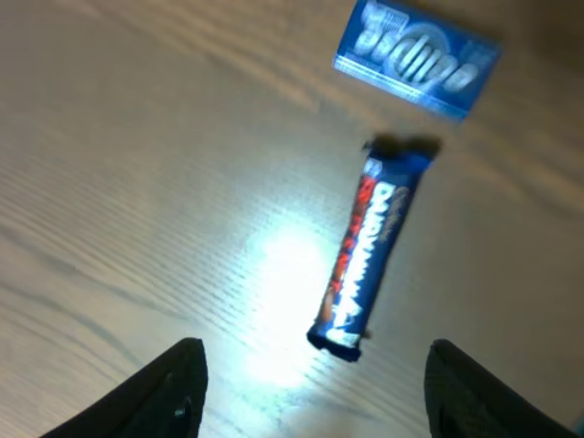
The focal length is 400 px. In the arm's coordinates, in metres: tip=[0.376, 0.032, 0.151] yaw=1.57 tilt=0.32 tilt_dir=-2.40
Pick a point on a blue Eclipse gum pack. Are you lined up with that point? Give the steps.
Blue Eclipse gum pack: pixel (404, 52)
Spot straight below the gripper: (363, 226)
Gap right in the image ≈ 0.018 m
Gap up in the image ≈ 0.093 m
Image right, in the arm's axes = (cos(yaw), sin(yaw)) = (cos(1.57), sin(1.57)) = (0.001, 1.000)
Image up, in the arm's axes = (-sin(yaw), cos(yaw)) = (-1.000, 0.001)
Move = gap right · image right + gap up · image up = 0.018 · (0.001, 1.000) + 0.093 · (-1.000, 0.001) = (-0.093, 0.018) m
Target = tip + move = (0.376, 0.032) + (-0.093, 0.018) = (0.283, 0.050) m
Distance to move = √((-0.093)² + 0.018²) = 0.095 m
Lined up (within 0.02 m)? 0.095 ≥ 0.02, so no
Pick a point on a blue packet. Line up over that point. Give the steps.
Blue packet: pixel (399, 159)
Spot straight below the gripper: (363, 226)
Gap right in the image ≈ 0.018 m
Gap up in the image ≈ 0.038 m
Image right, in the arm's axes = (cos(yaw), sin(yaw)) = (cos(1.57), sin(1.57)) = (0.001, 1.000)
Image up, in the arm's axes = (-sin(yaw), cos(yaw)) = (-1.000, 0.001)
Move = gap right · image right + gap up · image up = 0.018 · (0.001, 1.000) + 0.038 · (-1.000, 0.001) = (-0.038, 0.018) m
Target = tip + move = (0.376, 0.032) + (-0.038, 0.018) = (0.338, 0.050) m
Distance to move = √((-0.038)² + 0.018²) = 0.042 m
Already lined up (within 0.02 m)? 0.042 ≥ 0.02, so no
